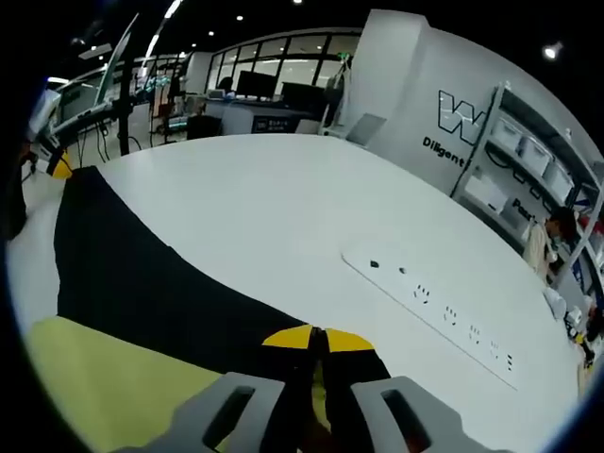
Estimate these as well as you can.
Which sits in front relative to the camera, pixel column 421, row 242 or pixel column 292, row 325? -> Pixel column 292, row 325
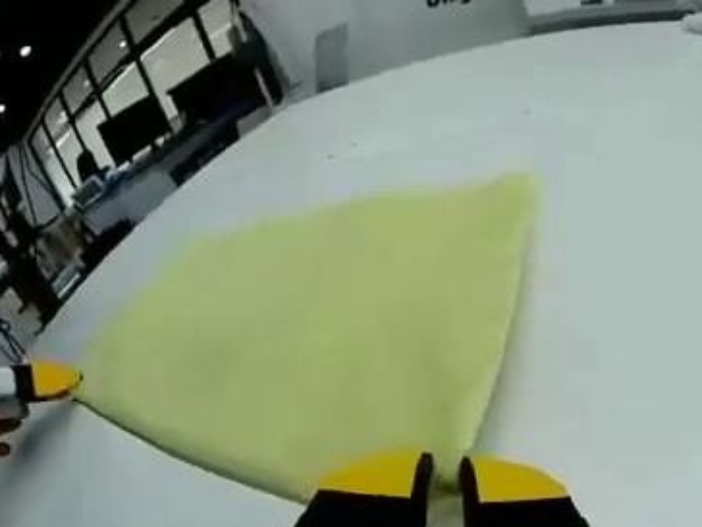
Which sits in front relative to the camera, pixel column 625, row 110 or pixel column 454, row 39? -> Pixel column 625, row 110
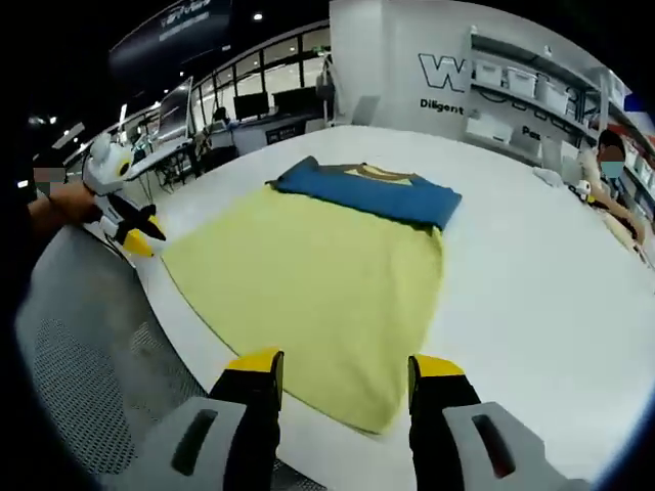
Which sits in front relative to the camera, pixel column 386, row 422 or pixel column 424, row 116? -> Pixel column 386, row 422
